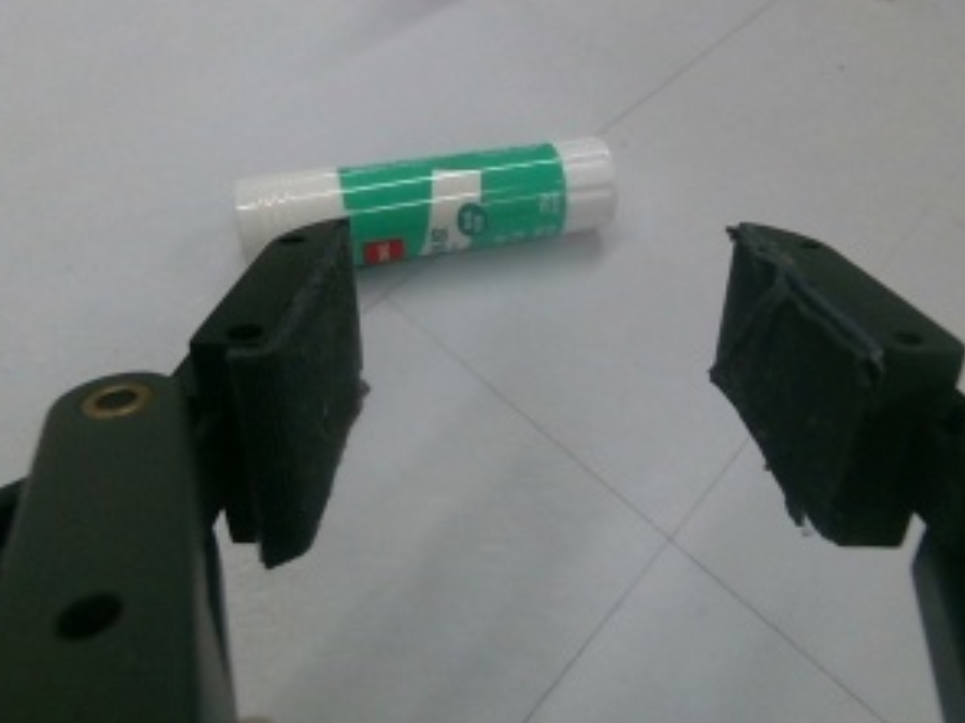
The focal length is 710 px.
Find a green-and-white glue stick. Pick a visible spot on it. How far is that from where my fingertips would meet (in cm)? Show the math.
Where the fingertips would meet: at (525, 312), depth ≈ 10.8 cm
Green-and-white glue stick: at (472, 201), depth ≈ 17.8 cm
Forward = object depth - fingertip depth = 17.8 - 10.8 = 7.0 cm
Right of the fingertips ≈ -1.0 cm
Down from the fingertips ≈ -3.1 cm
Distance = √(forward² + right² + down²) = √(7.0² + (-1.0)² + (-3.1)²) = 7.7 cm
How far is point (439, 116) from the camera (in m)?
0.225
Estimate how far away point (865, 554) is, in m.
0.158
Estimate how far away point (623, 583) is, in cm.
15.0
